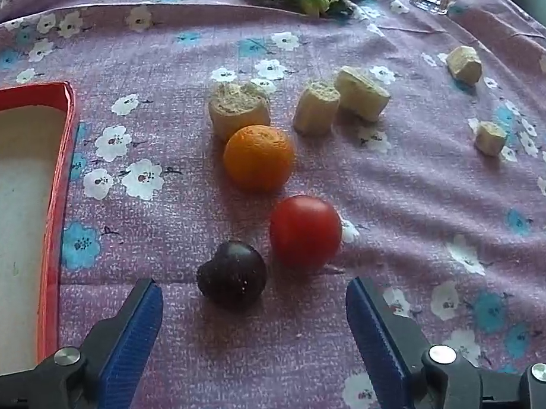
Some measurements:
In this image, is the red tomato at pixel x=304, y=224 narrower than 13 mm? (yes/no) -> no
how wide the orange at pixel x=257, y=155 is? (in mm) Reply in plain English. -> The estimated width of the orange at pixel x=257, y=155 is 35 mm.
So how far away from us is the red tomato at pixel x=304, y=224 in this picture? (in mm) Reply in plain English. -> The photo places the red tomato at pixel x=304, y=224 at a depth of 152 mm.
